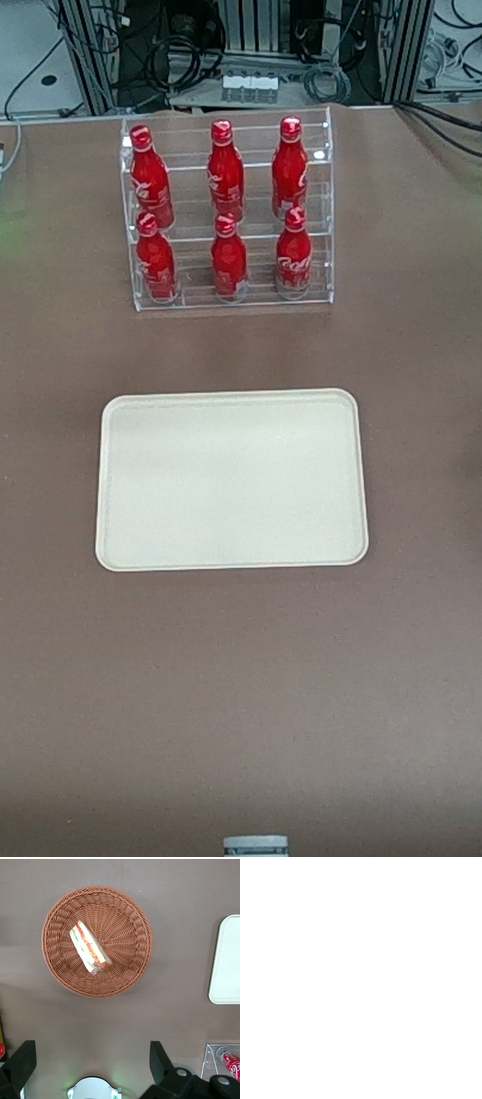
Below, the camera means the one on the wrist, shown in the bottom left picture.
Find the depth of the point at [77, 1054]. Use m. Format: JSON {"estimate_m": 0.669}
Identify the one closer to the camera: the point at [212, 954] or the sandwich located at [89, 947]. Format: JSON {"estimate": "sandwich located at [89, 947]"}
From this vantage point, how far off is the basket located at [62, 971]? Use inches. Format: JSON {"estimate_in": 21.6}
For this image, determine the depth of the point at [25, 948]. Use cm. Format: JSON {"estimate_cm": 55.5}
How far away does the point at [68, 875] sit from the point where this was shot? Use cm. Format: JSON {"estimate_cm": 50.4}
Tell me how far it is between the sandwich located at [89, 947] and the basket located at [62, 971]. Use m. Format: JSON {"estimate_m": 0.132}
